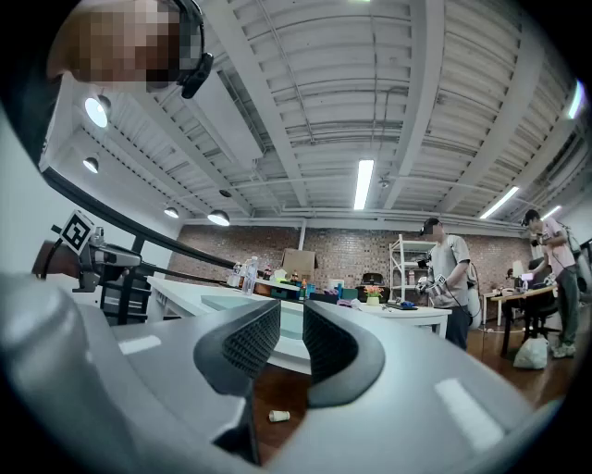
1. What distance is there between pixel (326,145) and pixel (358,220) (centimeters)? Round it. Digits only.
191
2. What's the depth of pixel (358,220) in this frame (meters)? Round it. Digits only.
3.14
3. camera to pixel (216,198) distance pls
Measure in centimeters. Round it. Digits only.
376
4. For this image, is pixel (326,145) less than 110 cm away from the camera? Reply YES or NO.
NO
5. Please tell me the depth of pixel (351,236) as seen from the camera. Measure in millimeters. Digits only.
3097
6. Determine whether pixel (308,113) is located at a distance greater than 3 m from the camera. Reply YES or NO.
NO
